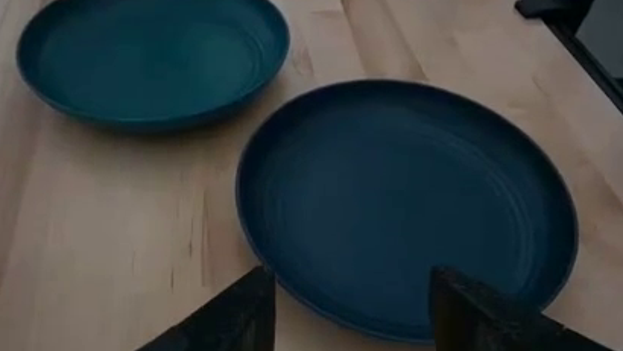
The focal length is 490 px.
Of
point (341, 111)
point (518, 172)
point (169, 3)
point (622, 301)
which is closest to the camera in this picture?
point (622, 301)

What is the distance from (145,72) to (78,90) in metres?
0.05

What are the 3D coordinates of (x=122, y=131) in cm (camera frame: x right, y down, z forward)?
(-12.3, -2.8, 32.4)

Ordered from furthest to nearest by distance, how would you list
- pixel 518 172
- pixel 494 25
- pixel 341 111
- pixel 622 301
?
pixel 494 25
pixel 341 111
pixel 518 172
pixel 622 301

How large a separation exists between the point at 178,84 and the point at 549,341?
0.35 meters

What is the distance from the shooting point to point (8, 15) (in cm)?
44.2

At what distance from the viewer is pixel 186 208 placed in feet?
1.01

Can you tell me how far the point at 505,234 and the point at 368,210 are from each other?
8.4 centimetres

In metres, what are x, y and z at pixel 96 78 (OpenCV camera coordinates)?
(-0.161, -0.072, 0.374)

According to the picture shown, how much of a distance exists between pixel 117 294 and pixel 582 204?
0.985ft

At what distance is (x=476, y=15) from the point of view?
492 mm

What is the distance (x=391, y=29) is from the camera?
46.4 cm

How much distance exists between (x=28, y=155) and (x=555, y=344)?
347 mm

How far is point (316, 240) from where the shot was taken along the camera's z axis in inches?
11.19

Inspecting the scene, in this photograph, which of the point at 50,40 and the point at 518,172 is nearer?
the point at 518,172

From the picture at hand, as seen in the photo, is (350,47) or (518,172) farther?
(350,47)

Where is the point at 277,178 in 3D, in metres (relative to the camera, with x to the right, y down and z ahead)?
(-0.021, 0.002, 0.311)

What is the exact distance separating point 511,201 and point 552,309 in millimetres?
71

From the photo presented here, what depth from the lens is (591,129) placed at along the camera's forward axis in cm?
38.5

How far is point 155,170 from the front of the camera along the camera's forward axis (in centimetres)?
32.7

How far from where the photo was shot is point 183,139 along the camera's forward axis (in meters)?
0.35

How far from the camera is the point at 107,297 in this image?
263mm

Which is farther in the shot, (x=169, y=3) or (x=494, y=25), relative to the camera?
(x=494, y=25)
